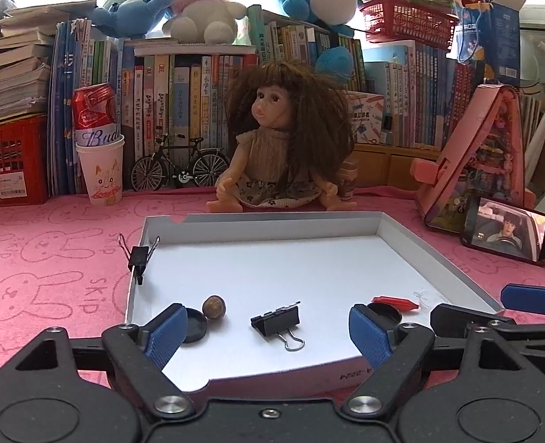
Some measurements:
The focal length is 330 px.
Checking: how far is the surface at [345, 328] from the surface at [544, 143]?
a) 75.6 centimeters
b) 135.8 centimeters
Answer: a) 75.6 centimeters
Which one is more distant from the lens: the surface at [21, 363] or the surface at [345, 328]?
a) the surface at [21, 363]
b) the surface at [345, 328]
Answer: b) the surface at [345, 328]
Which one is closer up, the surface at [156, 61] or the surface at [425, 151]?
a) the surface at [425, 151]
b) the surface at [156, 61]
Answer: b) the surface at [156, 61]
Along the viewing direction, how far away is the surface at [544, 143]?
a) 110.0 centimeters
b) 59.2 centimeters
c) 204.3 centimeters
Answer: b) 59.2 centimeters
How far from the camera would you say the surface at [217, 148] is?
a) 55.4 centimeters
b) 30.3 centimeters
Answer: a) 55.4 centimeters
